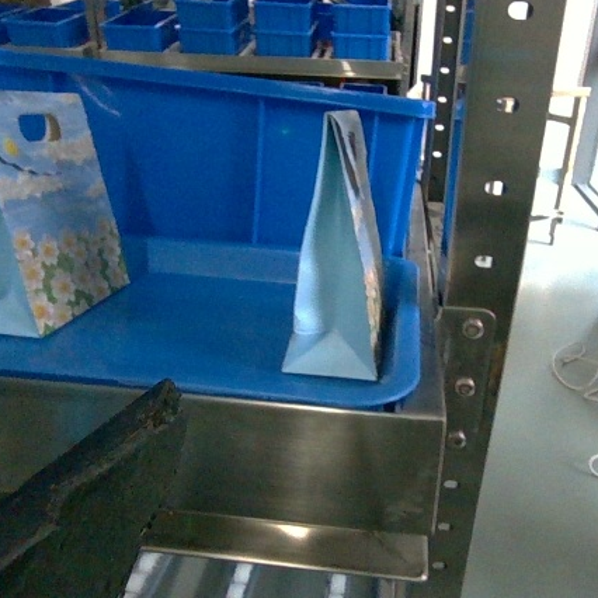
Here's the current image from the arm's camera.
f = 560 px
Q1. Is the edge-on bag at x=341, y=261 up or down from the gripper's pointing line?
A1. In the gripper's frame, the vertical direction toward the edge-on bag at x=341, y=261 is down.

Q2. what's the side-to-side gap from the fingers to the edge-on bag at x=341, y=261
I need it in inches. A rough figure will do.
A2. About 1 in left, I think.

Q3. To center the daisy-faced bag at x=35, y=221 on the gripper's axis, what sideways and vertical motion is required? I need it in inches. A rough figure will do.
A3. Move the gripper 9 in left and 3 in down.

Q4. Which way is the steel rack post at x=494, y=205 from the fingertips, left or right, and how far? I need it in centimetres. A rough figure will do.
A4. It comes to 7 cm right.

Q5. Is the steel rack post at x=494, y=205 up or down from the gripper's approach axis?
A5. Shift down.

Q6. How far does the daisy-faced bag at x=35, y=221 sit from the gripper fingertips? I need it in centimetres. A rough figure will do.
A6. I estimate 34 cm.

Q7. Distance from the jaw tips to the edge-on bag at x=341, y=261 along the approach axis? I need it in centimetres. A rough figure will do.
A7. Roughly 20 cm.

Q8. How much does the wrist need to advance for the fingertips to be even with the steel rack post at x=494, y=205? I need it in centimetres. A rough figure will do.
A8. Approx. 25 cm.

